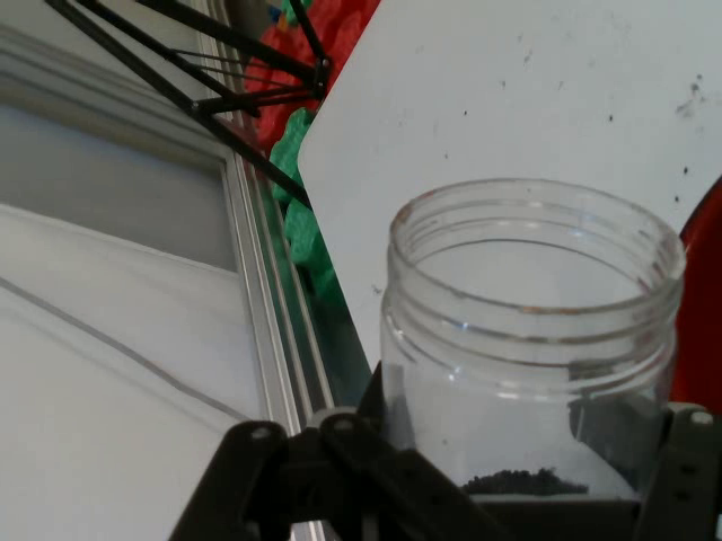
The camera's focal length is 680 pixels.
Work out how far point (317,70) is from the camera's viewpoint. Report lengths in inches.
34.8 inches
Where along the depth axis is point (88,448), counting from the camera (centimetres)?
60.0 centimetres
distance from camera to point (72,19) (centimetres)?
70.3 centimetres
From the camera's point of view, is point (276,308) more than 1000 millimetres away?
No
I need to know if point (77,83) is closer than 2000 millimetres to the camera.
Yes
